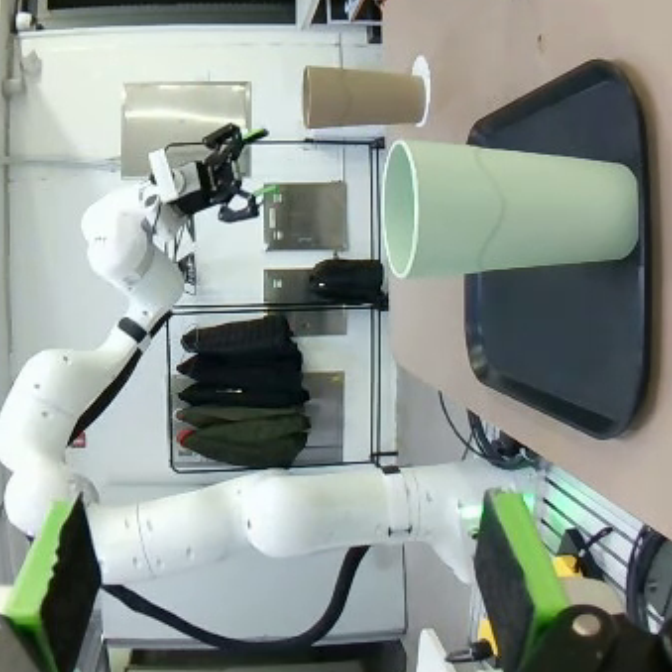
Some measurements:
the mint cup @ (468, 209) width (real): 2.8 inches
the black tray @ (556, 336) z distance from camera: 21.7 inches
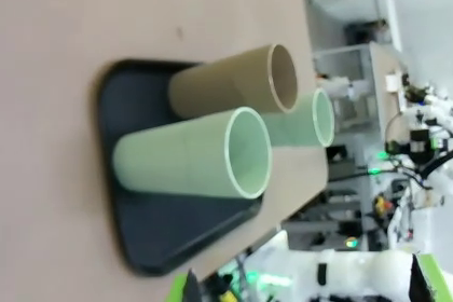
the brown cup @ (256, 78) z distance from camera: 17.6 inches
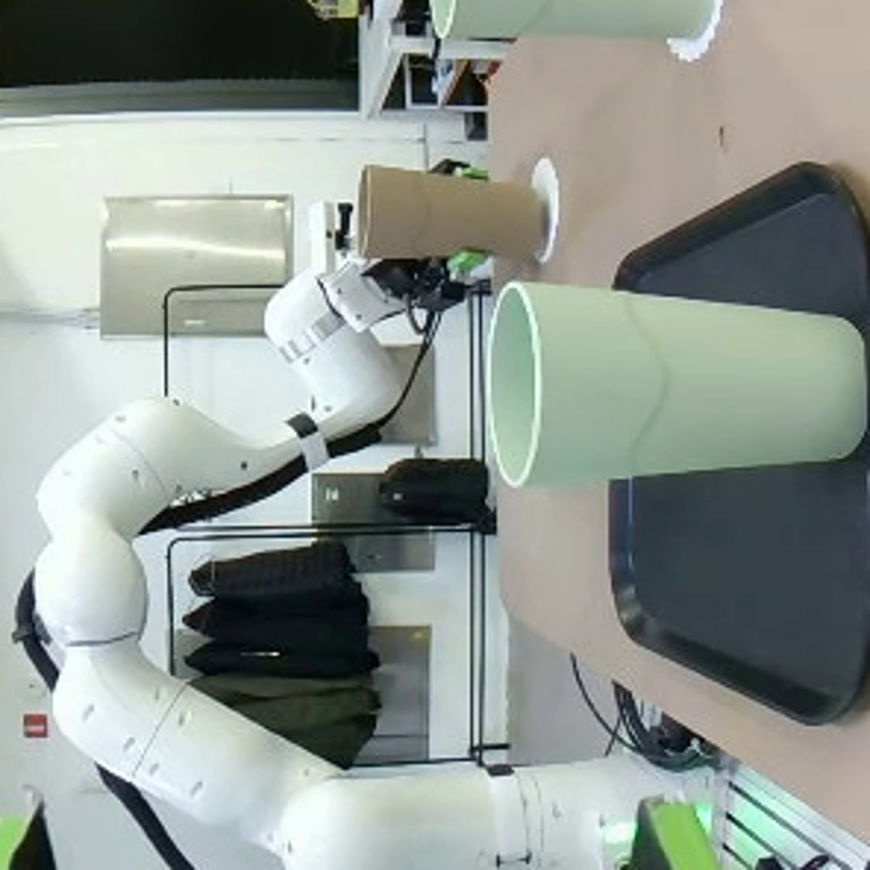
the black tray @ (745, 571) z distance from camera: 21.7 inches
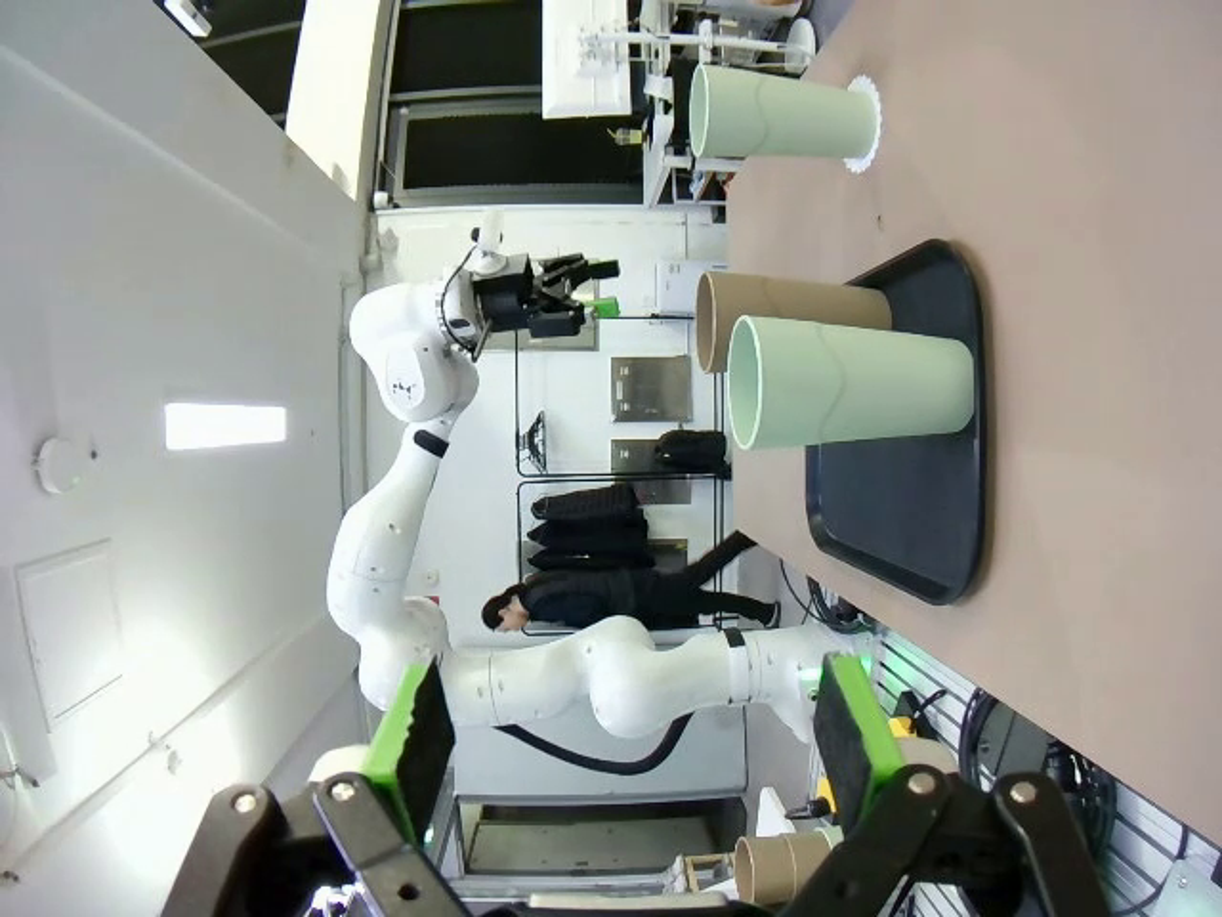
the black tray @ (892, 505) z distance from camera: 21.8 inches
